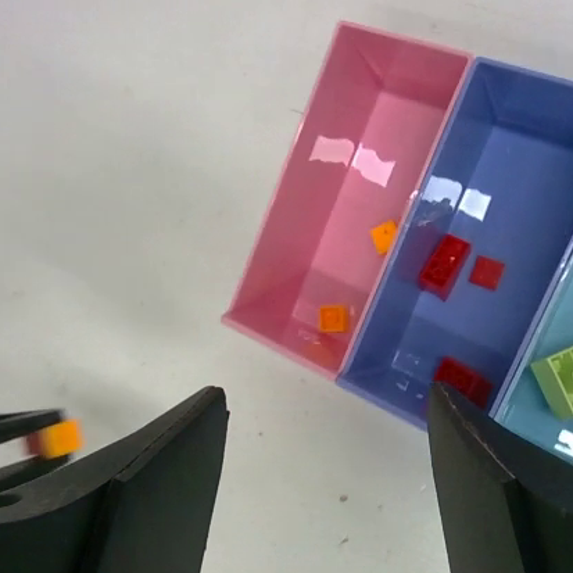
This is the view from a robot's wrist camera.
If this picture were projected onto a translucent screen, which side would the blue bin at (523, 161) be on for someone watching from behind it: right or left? left
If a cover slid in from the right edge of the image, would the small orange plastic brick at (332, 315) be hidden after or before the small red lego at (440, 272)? after
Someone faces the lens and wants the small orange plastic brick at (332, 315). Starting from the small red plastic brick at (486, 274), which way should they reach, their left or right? right
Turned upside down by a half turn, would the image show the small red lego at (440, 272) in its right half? no
